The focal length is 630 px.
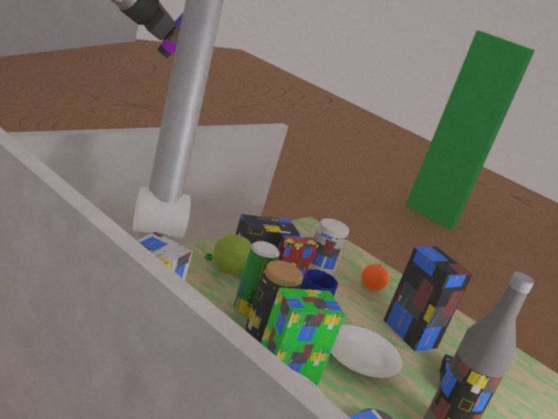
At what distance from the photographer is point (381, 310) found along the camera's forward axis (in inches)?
51.61

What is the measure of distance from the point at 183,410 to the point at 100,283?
13.7 cm

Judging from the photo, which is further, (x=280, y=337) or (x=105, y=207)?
(x=105, y=207)

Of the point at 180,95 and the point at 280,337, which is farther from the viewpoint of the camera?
the point at 180,95

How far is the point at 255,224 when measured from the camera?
133.0 cm

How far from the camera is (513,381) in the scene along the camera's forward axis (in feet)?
3.972

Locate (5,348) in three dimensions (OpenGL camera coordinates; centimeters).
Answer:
(-30.3, -15.4, -69.5)

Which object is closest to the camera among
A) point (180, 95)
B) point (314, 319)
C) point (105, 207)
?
point (314, 319)

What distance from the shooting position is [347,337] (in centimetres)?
116.8

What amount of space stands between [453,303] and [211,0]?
2.304 feet

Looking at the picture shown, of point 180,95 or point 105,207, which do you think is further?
point 105,207

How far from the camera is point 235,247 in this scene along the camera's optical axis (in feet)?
4.031

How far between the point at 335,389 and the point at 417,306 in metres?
0.265

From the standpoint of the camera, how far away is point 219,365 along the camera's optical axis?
1.530 feet

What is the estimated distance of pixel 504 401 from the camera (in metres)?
1.138

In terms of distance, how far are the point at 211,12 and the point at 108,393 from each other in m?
0.679

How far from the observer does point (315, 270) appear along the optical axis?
120.2 cm

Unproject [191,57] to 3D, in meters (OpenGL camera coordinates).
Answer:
(-0.146, 0.252, -1.043)

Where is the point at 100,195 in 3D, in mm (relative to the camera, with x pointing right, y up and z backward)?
(-376, 29, -1316)

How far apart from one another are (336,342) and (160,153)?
0.462 metres

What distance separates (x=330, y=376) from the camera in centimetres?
105.9

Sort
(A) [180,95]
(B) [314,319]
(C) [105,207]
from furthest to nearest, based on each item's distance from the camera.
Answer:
(C) [105,207] > (A) [180,95] > (B) [314,319]

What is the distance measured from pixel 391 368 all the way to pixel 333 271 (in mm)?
301
